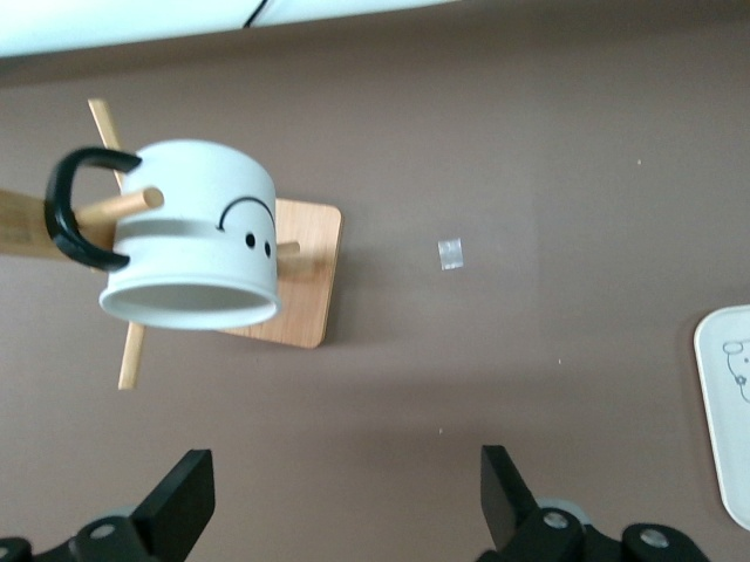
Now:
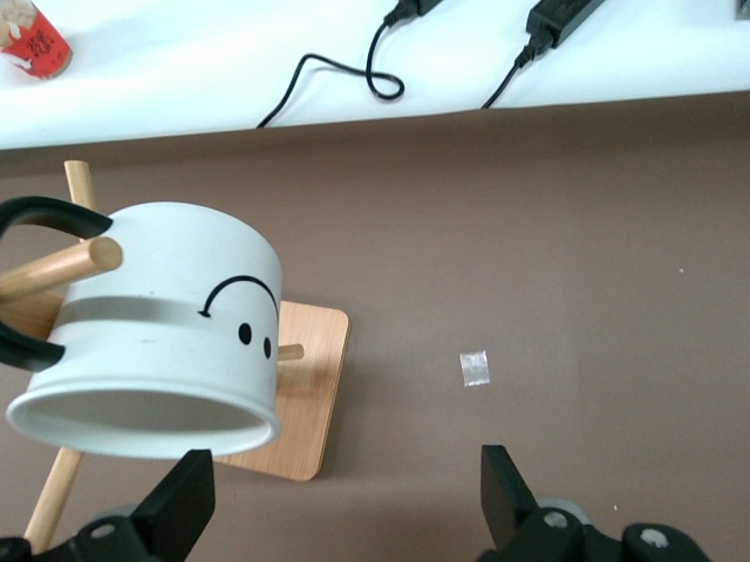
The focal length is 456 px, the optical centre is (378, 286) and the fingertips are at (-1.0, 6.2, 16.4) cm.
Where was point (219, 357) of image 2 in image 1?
[234, 258]
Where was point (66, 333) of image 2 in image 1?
[126, 245]
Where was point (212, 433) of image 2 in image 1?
[235, 311]
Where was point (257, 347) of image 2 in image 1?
[260, 250]
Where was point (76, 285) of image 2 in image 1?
[133, 215]
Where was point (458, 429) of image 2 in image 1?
[437, 304]
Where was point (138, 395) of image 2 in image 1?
[181, 287]
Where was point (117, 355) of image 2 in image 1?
[165, 260]
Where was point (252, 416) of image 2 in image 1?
[261, 298]
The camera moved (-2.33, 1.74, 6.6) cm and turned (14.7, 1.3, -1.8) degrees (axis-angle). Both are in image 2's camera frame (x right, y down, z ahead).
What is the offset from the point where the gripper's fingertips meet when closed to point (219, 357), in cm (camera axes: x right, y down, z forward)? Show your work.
Same point in image 1: (234, 258)
Lens distortion: small, but there's too little parallax to triangulate reliably
Depth ≈ 16.3 cm
Right of the camera = (x − centre x) × depth / focal length = (219 − 378) × 16.3 / 456 = -5.7 cm
Down from the camera = (y − centre y) × depth / focal length = (357 − 286) × 16.3 / 456 = 2.5 cm
From the fingertips = (right, down, depth) − fingertips = (-5.7, 2.5, 16.3) − (-1.0, 6.2, 16.4) = (-4.7, -3.7, -0.1) cm
Between the fingers? no
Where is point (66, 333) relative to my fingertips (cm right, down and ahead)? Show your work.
Same point in image 1: (126, 245)
Lens distortion: small
With the camera's turn undone = (126, 245) rotated by (-14.7, -1.3, 1.8) degrees = (110, 355)
Shift in x = 110 − 66 = 44 px
Pixels from centre = 110 − 378 = -268 px
Depth = (focal length × move right − pixels from centre × move ahead) / shift = (456 × (-2.33) − (-268) × 6.6) / 44 = (-1062.48 − (-1768.8)) / 44 = 706.32 / 44 = 16.1 cm
Right of the camera ≈ -11.2 cm
Down from the camera ≈ 1.7 cm
From the fingertips = (right, down, depth) − fingertips = (-11.2, 1.7, 16.1) − (-1.0, 6.2, 16.4) = (-10.2, -4.5, -0.3) cm
Between the fingers? no
